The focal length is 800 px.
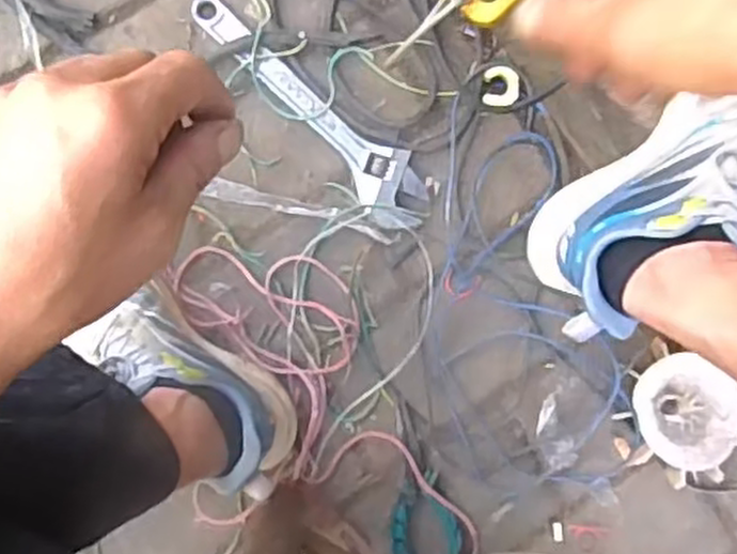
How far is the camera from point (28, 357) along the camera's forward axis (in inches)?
10.10

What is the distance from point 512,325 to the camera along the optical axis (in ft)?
2.592

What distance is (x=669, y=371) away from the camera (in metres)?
0.796

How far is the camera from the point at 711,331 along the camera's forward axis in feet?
1.742

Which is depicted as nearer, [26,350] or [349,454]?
[26,350]

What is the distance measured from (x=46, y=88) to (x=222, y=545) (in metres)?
0.600

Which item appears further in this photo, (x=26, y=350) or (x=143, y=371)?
(x=143, y=371)

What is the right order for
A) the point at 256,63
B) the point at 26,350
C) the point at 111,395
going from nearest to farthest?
1. the point at 26,350
2. the point at 111,395
3. the point at 256,63

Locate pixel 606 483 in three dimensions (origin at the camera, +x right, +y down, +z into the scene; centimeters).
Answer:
(22.3, 19.0, 81.0)

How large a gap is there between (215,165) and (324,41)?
474 millimetres

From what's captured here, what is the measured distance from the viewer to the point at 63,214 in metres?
0.249

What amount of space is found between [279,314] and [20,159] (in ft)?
1.666

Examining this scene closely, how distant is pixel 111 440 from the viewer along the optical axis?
1.696 ft

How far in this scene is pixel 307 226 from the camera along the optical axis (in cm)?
75.8

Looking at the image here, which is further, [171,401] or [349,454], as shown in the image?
[349,454]

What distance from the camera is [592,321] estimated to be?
594 millimetres

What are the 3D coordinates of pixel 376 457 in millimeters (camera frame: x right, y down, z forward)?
(5, 163, 782)

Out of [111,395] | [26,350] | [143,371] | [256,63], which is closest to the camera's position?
[26,350]

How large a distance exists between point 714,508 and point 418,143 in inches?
17.84

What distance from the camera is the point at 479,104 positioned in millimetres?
767

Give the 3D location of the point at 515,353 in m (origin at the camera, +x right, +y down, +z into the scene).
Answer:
(0.138, 0.069, 0.793)

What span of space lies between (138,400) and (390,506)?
0.293 metres

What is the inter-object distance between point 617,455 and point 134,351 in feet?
1.525
